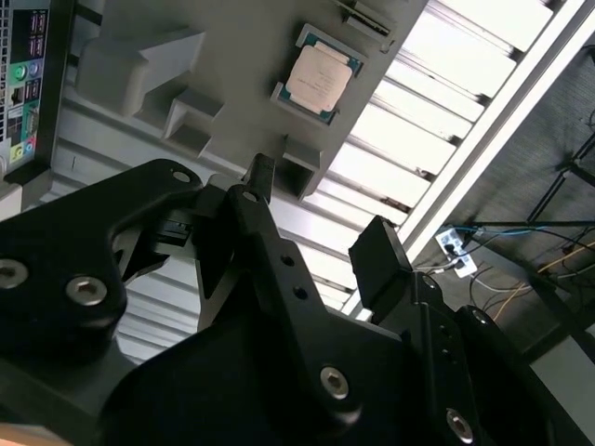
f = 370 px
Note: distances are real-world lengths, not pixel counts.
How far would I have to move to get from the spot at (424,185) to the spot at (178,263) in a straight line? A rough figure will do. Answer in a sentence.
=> Between the spot at (424,185) and the spot at (178,263), the distance is 27 centimetres.
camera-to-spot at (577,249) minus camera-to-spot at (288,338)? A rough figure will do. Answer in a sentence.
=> Seen from the camera, the spot at (577,249) lies further off than the spot at (288,338) by about 129 centimetres.
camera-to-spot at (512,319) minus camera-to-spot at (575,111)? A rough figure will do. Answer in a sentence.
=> Behind the spot at (575,111), at a greater camera distance, sits the spot at (512,319), by 45 centimetres.
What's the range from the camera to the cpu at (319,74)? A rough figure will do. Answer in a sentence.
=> In this image, the depth of the cpu at (319,74) is roughly 28 centimetres.
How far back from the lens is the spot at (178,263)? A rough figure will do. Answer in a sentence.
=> The z-distance from the camera to the spot at (178,263) is 41 centimetres.
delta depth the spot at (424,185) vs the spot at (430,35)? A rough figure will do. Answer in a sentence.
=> From the camera, the spot at (424,185) is more distant than the spot at (430,35) by 7 centimetres.
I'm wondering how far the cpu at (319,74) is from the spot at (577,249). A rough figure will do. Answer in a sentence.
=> The spot at (577,249) and the cpu at (319,74) sit about 150 centimetres from each other.
